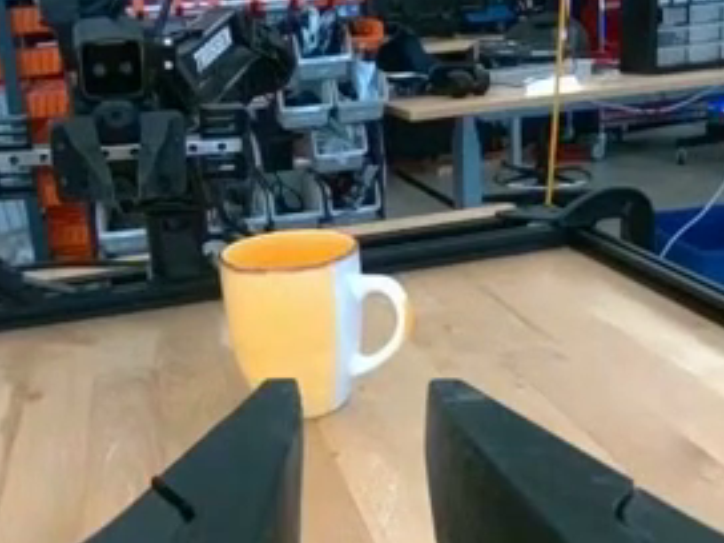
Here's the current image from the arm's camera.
Across, is the cup at (299, 288) bigger than 28 centimetres?
Nope.
